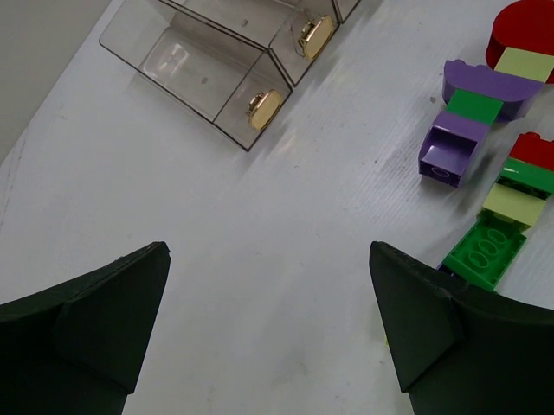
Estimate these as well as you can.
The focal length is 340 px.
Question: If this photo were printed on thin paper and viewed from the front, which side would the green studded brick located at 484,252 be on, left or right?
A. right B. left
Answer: A

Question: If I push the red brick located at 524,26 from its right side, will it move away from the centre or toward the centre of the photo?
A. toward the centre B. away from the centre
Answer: A

